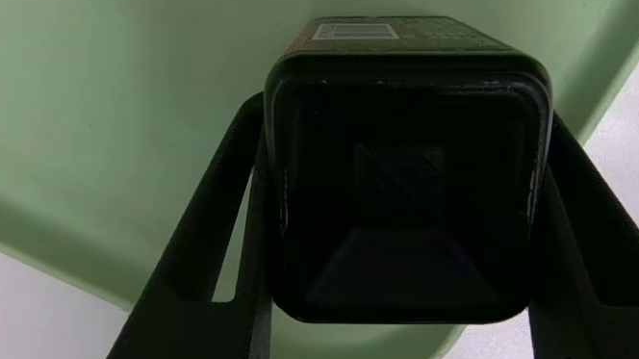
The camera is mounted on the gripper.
- Which one is more in the foreground, pixel (170, 312) or pixel (80, 47)?
(A) pixel (80, 47)
(B) pixel (170, 312)
- (B) pixel (170, 312)
- Are the camera and pixel (49, 183) separated by more than 0.3 m?
(A) Yes
(B) No
- (B) No
- Is it pixel (137, 199) or pixel (374, 247) that's farther from the camera?
(A) pixel (137, 199)
(B) pixel (374, 247)
- (A) pixel (137, 199)
- So how far is pixel (441, 291) from pixel (49, 183)?
(A) 0.07 m
(B) 0.05 m
(C) 0.19 m
(D) 0.12 m
- (D) 0.12 m
- How far away from the viewer does pixel (441, 291) sit?
(A) 0.10 m
(B) 0.06 m
- (A) 0.10 m
